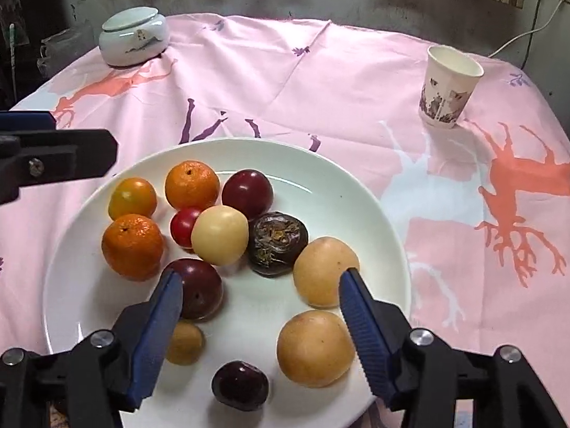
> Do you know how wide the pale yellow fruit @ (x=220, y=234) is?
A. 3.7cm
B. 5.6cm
A
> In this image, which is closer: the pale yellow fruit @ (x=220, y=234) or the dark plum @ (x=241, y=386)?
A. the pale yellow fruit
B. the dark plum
B
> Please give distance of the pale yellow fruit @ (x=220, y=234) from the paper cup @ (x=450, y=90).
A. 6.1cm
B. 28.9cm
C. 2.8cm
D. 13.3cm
B
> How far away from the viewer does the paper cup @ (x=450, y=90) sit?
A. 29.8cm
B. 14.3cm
A
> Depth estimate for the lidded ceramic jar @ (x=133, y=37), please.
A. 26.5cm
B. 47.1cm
B
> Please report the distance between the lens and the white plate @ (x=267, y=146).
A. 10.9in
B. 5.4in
A
